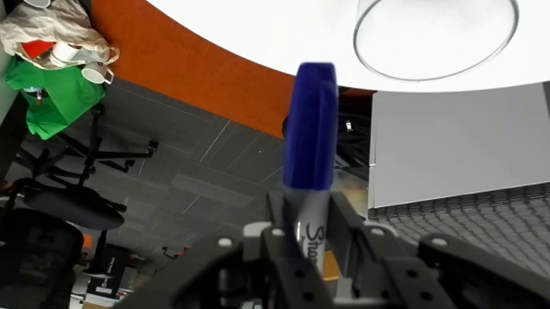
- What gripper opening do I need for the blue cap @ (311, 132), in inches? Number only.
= 0.7
